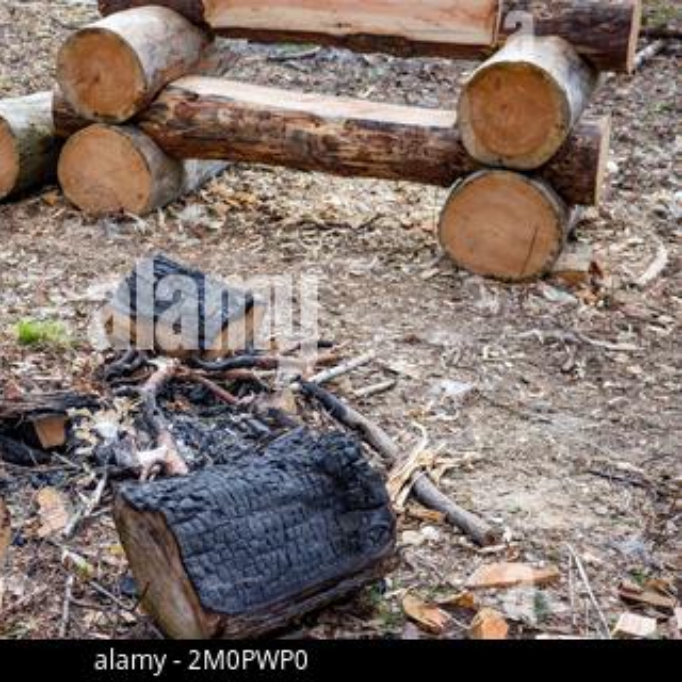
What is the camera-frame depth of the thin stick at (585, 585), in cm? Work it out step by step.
Edge pixels: (570, 543), (609, 638)
Actual span across the view ~ 30.6 cm
Span in the image = sqrt((609 - 570)**2 + (638 - 543)**2) = 103 px
Focal length ~ 1300 px
Distance = focal length * actual span / span in the image = 1300 * 30.6 / 103 = 386.2 cm
